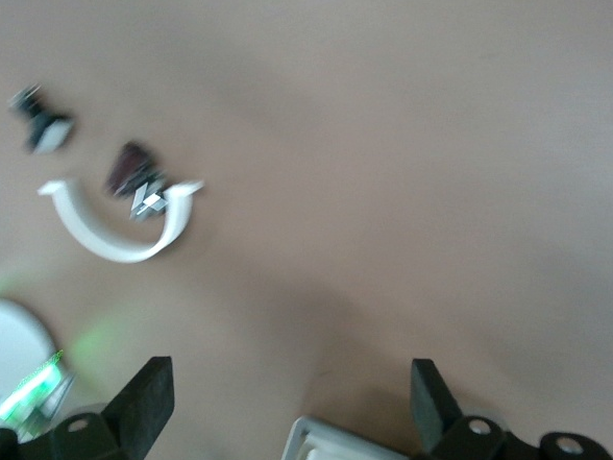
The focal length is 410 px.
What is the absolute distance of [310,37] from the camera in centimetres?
35.5

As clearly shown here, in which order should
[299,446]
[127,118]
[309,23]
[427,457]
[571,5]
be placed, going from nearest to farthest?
[427,457]
[571,5]
[309,23]
[127,118]
[299,446]

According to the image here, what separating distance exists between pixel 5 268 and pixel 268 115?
0.463 m

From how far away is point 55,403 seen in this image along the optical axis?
654mm

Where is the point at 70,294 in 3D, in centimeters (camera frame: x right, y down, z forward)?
(-32.6, 8.9, 56.3)

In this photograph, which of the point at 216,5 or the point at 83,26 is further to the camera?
the point at 83,26

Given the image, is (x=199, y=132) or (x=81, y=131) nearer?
(x=199, y=132)

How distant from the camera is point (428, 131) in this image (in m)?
0.356

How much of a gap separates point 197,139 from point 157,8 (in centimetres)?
12.5

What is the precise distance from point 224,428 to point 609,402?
0.475 metres

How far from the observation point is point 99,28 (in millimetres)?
407

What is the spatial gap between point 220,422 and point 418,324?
1.091 ft

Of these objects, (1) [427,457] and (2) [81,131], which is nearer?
(1) [427,457]

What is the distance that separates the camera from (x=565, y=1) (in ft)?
0.966

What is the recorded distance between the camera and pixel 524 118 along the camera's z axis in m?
0.331

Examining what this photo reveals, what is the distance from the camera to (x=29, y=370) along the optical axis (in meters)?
0.581

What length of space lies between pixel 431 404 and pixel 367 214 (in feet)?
0.948

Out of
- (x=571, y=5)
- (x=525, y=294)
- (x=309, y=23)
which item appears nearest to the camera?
(x=571, y=5)

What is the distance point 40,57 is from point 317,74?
309 mm

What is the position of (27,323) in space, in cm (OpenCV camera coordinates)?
(-40.4, 13.6, 59.2)

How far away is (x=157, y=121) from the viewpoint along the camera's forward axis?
42.7 cm

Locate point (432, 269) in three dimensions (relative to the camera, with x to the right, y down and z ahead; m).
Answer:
(0.127, 0.040, 0.404)

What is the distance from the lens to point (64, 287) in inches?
22.09
